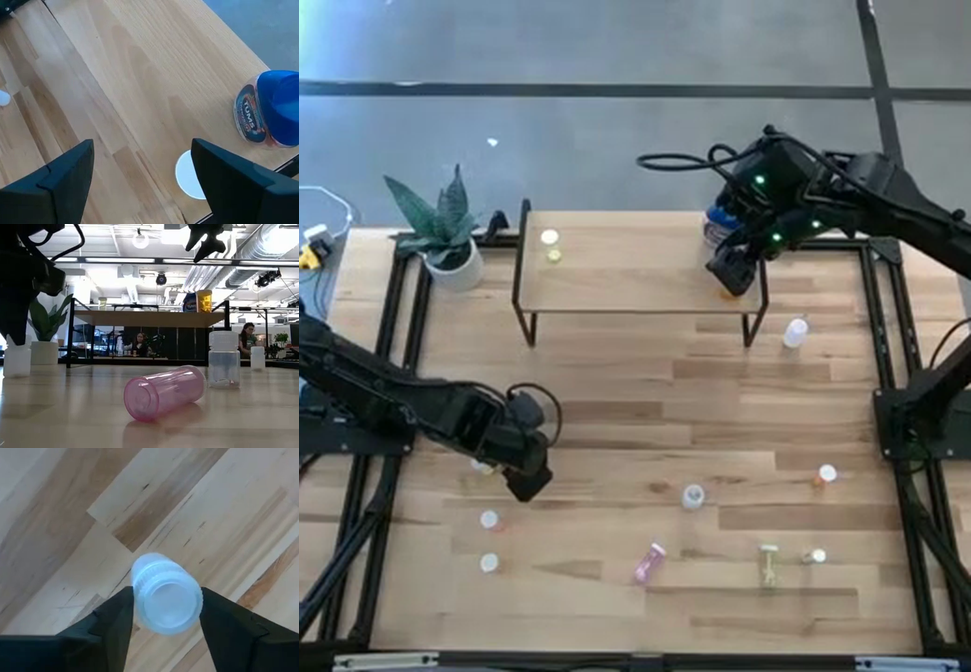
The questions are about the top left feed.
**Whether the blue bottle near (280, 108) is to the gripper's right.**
yes

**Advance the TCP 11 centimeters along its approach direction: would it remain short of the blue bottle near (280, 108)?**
no

